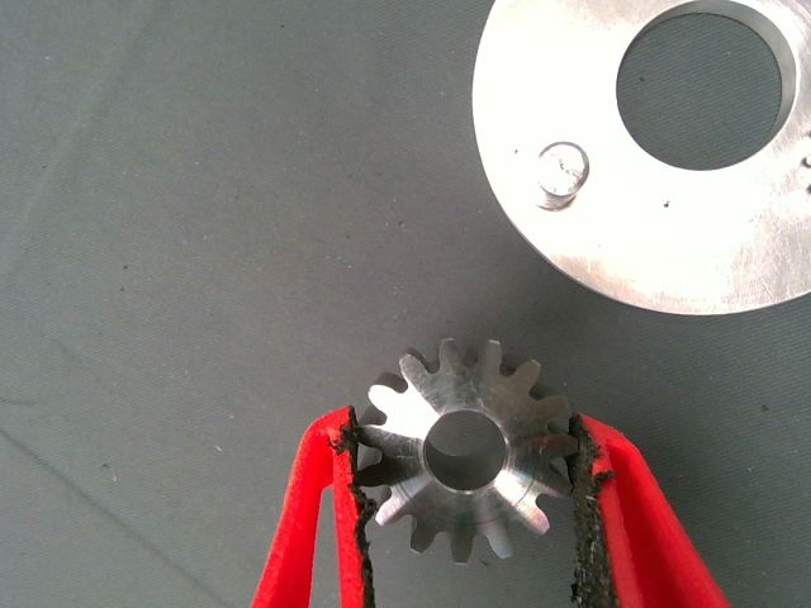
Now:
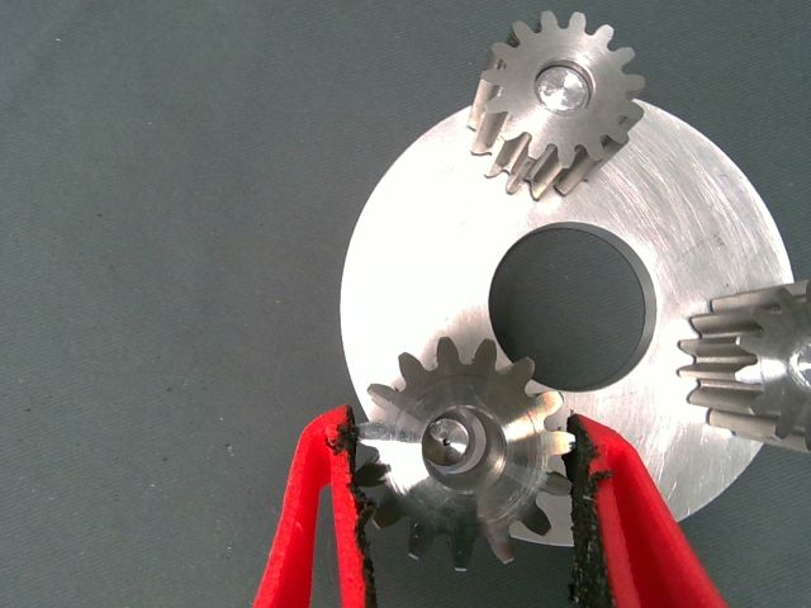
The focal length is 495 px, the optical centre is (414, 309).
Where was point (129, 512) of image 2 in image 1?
[301, 274]
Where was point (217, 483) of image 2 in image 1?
[371, 250]
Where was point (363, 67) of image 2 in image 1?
out of view
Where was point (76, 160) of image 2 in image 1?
out of view
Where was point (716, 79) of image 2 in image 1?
out of view
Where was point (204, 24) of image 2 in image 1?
out of view
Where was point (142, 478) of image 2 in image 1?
[310, 246]
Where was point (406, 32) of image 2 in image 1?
out of view
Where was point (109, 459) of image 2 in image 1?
[283, 231]
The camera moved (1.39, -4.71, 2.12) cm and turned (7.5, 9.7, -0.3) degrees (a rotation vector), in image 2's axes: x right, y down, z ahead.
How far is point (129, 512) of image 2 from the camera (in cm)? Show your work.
Match in image 1: (301, 274)
Lens distortion: small
Corrected for the turn = (301, 274) rotated by (-7.5, -9.7, 0.3) degrees = (208, 338)
Disparity in y = 338 − 512 = -174 px
Pixels from centre = 338 − 309 = 29 px
Depth = (focal length × move down − pixels from centre × move ahead) / disparity = (495 × (-4.71) − 29 × 2.12) / (-174) = (-2331.45 − 61.48) / (-174) = -2392.93 / (-174) = 13.8 cm
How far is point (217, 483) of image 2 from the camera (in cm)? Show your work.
Match in image 1: (371, 250)
Lens distortion: small
Corrected for the turn = (371, 250) rotated by (-7.5, -9.7, 0.3) degrees = (285, 314)
Disparity in y = 314 − 483 = -169 px
Pixels from centre = 314 − 309 = 5 px
Depth = (focal length × move down − pixels from centre × move ahead) / disparity = (495 × (-4.71) − 5 × 2.12) / (-169) = (-2331.45 − 10.6) / (-169) = -2342.05 / (-169) = 13.9 cm
